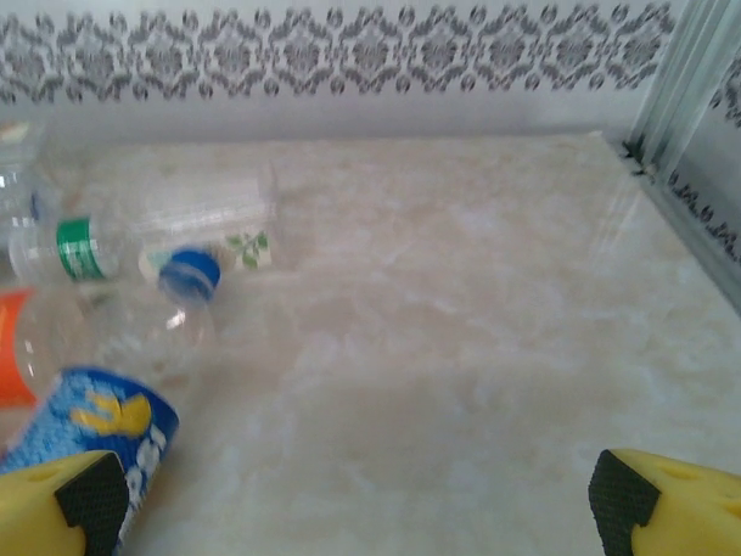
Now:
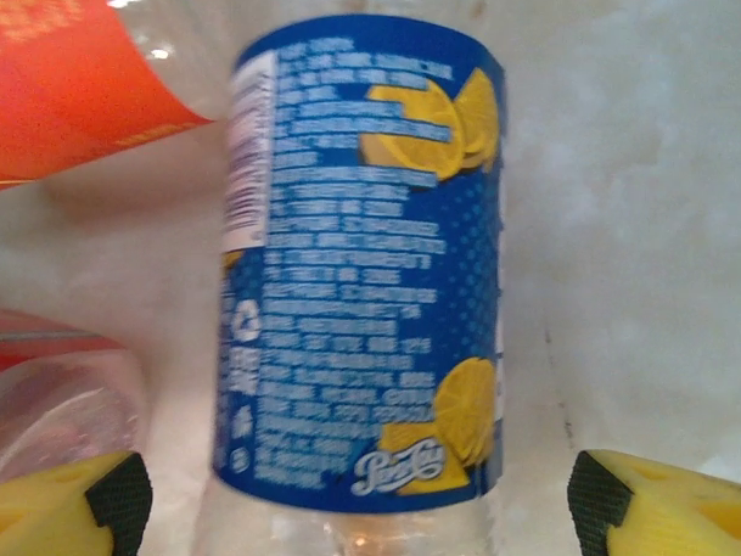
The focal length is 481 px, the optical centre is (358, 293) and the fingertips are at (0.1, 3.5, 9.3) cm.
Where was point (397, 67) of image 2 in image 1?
[100, 385]
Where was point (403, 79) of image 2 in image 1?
[100, 390]
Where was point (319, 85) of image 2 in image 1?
[67, 388]
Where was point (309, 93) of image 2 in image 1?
[64, 391]
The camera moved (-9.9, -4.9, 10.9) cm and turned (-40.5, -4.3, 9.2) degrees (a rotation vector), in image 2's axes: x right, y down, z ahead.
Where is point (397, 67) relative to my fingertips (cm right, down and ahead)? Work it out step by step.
Match in image 1: (100, 385)
Lens distortion: small
Corrected for the turn = (100, 385) rotated by (40.5, 4.3, -9.2) degrees = (114, 68)
Disparity in x = 114 - 397 = -283 px
Pixels from centre = 114 - 358 = -244 px
Depth = (focal length × move right - pixels from centre × move ahead) / disparity = (481 × (-9.9) - (-244) × 10.9) / (-283) = (-4761.9 - (-2659.6)) / (-283) = -2102.3 / (-283) = 7.4 cm
Right of the camera = (x - centre x) × depth / focal length = (397 - 358) × 7.4 / 481 = 0.6 cm
Down from the camera = (y - centre y) × depth / focal length = (67 - 293) × 7.4 / 481 = -3.5 cm
Offset = (right, down, depth) - fingertips = (0.6, -3.5, 7.4) - (0.1, 3.5, 9.3) = (0.5, -7.0, -1.9) cm
Between the fingers? no
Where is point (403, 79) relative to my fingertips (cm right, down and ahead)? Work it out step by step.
Match in image 1: (100, 390)
Lens distortion: small
Corrected for the turn = (100, 390) rotated by (40.5, 4.3, -9.2) degrees = (116, 73)
Disparity in x = 116 - 403 = -287 px
Pixels from centre = 116 - 358 = -242 px
Depth = (focal length × move right - pixels from centre × move ahead) / disparity = (481 × (-9.9) - (-242) × 10.9) / (-287) = (-4761.9 - (-2637.8)) / (-287) = -2124.1 / (-287) = 7.4 cm
Right of the camera = (x - centre x) × depth / focal length = (403 - 358) × 7.4 / 481 = 0.7 cm
Down from the camera = (y - centre y) × depth / focal length = (79 - 293) × 7.4 / 481 = -3.3 cm
Offset = (right, down, depth) - fingertips = (0.7, -3.3, 7.4) - (0.1, 3.5, 9.3) = (0.6, -6.8, -1.9) cm
Between the fingers? no
